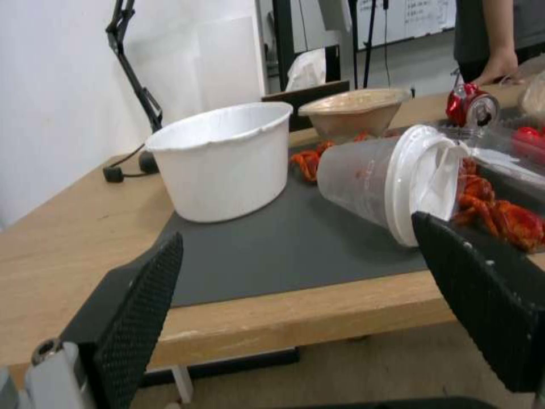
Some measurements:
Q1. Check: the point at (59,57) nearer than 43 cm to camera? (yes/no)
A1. no

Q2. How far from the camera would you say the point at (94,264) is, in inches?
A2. Approximately 14.5 in.

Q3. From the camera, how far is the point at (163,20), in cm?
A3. Roughly 73.9 cm from the viewpoint.

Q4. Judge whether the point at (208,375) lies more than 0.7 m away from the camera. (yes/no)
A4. yes

